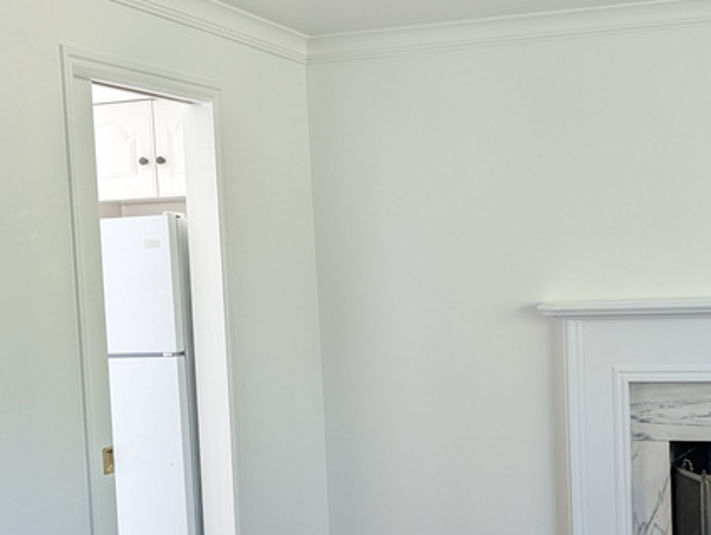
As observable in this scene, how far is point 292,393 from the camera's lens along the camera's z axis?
465 cm

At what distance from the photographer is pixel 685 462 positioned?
14.0 ft

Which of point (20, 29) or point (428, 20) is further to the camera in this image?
point (428, 20)

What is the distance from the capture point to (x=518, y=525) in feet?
14.9

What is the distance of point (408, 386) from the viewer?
186 inches

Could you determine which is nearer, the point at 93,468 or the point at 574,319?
the point at 93,468

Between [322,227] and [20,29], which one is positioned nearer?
[20,29]

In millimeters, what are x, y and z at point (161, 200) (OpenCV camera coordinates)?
(-750, -253, 4864)

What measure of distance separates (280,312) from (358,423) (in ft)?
1.87

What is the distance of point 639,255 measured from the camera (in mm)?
4356

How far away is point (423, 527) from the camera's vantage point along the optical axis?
4.69 meters

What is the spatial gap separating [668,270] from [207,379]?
1.72 meters

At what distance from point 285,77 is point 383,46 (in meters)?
0.39

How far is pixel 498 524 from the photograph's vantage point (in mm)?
4578

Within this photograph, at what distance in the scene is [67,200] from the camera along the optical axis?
3.51m

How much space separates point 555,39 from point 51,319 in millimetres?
2155

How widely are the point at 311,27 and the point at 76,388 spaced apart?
1.82 metres

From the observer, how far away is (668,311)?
417 centimetres

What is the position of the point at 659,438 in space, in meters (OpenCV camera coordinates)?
(1.12, 0.63, 4.26)

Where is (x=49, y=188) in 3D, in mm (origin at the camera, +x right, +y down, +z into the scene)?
(-833, -208, 3451)

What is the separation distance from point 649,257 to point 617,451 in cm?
73
